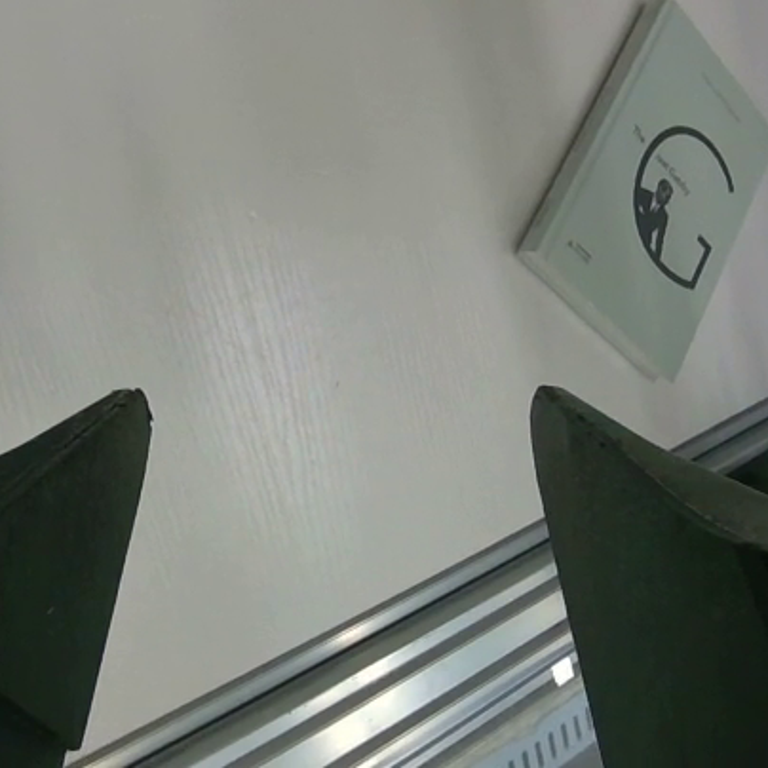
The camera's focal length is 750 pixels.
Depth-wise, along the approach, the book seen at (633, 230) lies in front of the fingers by 27.3 cm.
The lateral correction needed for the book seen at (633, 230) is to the right.
